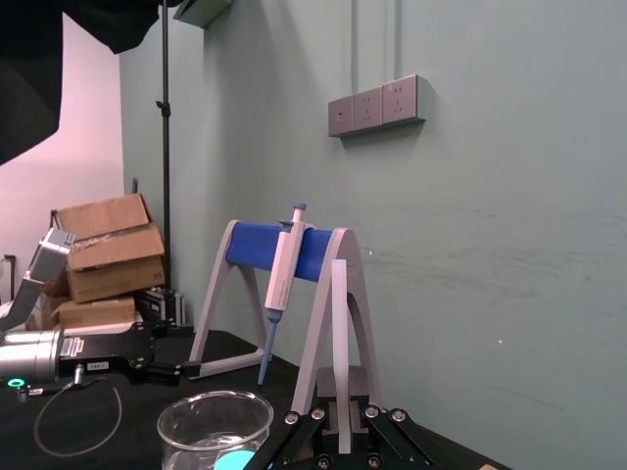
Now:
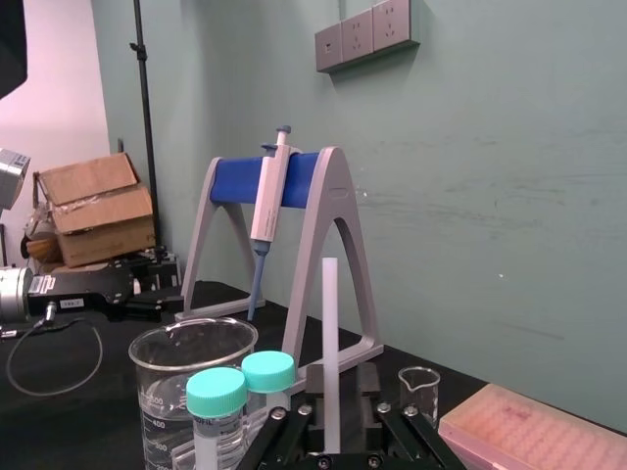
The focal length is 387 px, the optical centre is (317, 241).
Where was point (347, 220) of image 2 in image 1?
[355, 294]
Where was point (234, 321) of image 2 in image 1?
[253, 396]
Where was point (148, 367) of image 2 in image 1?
[174, 445]
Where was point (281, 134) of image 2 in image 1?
[297, 211]
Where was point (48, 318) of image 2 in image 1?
[76, 382]
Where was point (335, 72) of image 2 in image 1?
[346, 138]
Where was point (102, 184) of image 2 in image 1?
[115, 223]
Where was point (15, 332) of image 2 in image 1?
[41, 390]
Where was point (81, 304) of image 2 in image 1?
[106, 366]
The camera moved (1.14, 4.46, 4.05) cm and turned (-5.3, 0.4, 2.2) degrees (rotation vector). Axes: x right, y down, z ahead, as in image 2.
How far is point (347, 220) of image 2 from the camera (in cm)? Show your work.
Match in image 1: (355, 294)
Lens distortion: small
With the camera's turn undone = (355, 294) rotated by (5.3, -0.4, -2.2) degrees = (353, 256)
Parallax in y = 256 - 220 = 36 px
Pixels from centre = 256 - 241 = 15 px
Depth = (focal length * move down - pixels from centre * move ahead) / parallax = (387 * 4.46 - 15 * 4.05) / 36 = (1726.02 - 60.75) / 36 = 1665.27 / 36 = 46.3 cm
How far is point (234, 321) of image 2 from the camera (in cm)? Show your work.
Match in image 1: (253, 396)
Lens distortion: small
With the camera's turn undone = (253, 396) rotated by (5.3, -0.4, -2.2) degrees = (257, 358)
Parallax in y = 358 - 321 = 37 px
Pixels from centre = 358 - 241 = 117 px
Depth = (focal length * move down - pixels from centre * move ahead) / parallax = (387 * 4.46 - 117 * 4.05) / 37 = (1726.02 - 473.85) / 37 = 1252.17 / 37 = 33.8 cm
